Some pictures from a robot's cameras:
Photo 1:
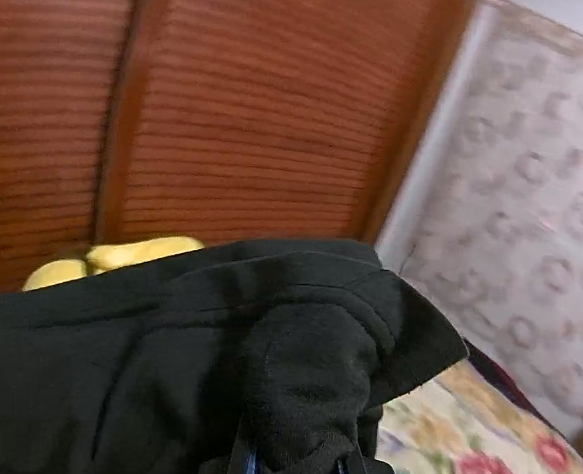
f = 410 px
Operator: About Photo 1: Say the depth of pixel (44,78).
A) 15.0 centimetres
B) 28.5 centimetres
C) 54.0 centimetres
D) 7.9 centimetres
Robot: C) 54.0 centimetres
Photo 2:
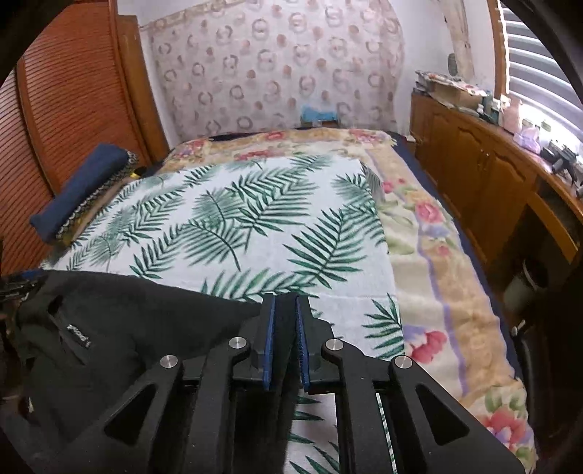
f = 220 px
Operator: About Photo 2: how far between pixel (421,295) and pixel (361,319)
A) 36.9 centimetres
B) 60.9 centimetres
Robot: A) 36.9 centimetres
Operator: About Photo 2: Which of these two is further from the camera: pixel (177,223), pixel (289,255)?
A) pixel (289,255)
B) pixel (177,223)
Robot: B) pixel (177,223)
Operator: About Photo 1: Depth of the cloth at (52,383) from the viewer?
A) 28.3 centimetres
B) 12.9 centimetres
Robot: B) 12.9 centimetres
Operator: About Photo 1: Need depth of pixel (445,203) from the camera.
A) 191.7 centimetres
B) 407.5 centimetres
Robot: A) 191.7 centimetres
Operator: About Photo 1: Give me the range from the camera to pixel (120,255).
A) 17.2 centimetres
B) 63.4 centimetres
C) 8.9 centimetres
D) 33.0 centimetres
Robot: B) 63.4 centimetres
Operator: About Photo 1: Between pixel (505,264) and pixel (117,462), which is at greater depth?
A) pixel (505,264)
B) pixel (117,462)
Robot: A) pixel (505,264)
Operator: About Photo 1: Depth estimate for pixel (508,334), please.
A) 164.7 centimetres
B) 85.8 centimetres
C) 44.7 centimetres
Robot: A) 164.7 centimetres
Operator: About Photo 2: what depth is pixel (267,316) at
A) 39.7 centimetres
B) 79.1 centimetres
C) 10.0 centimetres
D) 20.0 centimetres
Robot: C) 10.0 centimetres
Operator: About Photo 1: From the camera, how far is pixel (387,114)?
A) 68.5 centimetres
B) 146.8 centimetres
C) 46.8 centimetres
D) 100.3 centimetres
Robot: D) 100.3 centimetres
